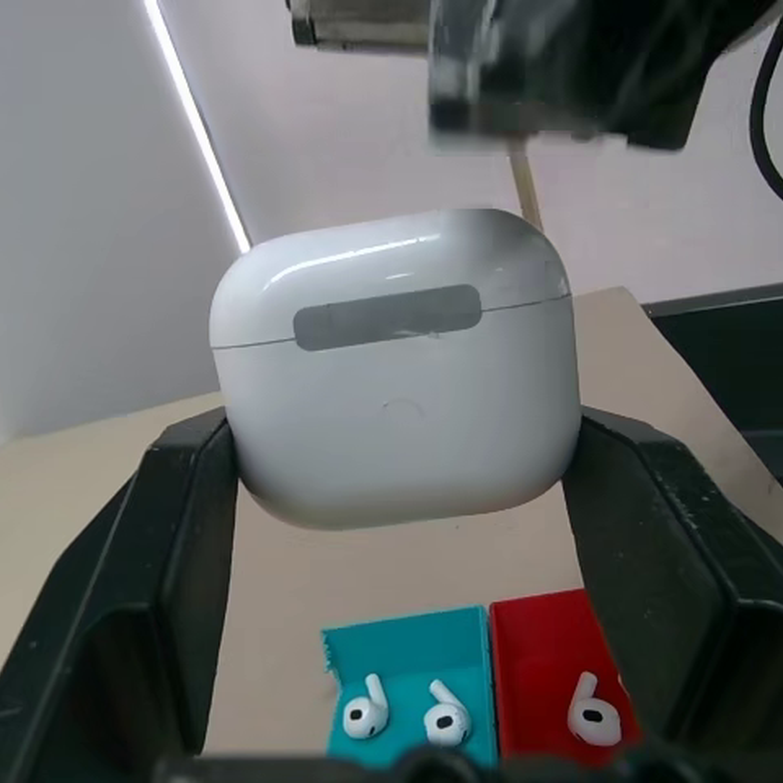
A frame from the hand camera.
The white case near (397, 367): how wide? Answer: ~4.9 centimeters
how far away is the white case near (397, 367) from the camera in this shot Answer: ~8.5 centimeters
